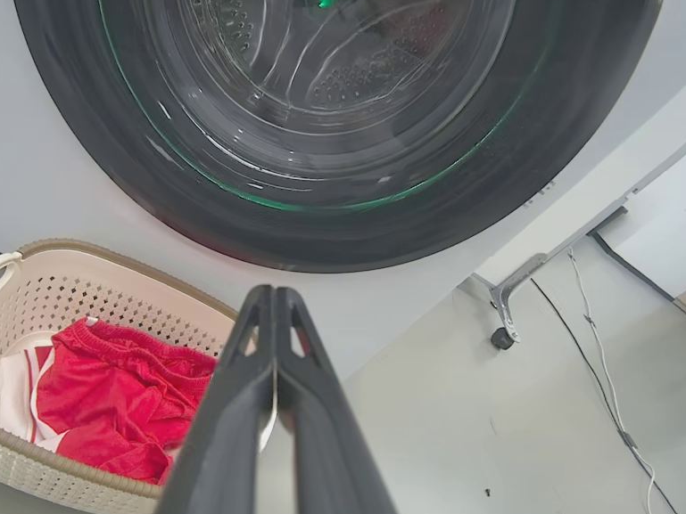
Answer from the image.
Input: i need the depth for pixel (25, 358)
A) 0.50 metres
B) 0.75 metres
C) 0.34 metres
D) 0.23 metres
Output: C
Input: Report the depth value at pixel (229, 306).
A) 0.43 metres
B) 0.29 metres
C) 0.20 metres
Output: A
Input: What's the depth to pixel (655, 142)?
A) 0.46 metres
B) 0.27 metres
C) 0.80 metres
D) 1.39 metres
Output: C
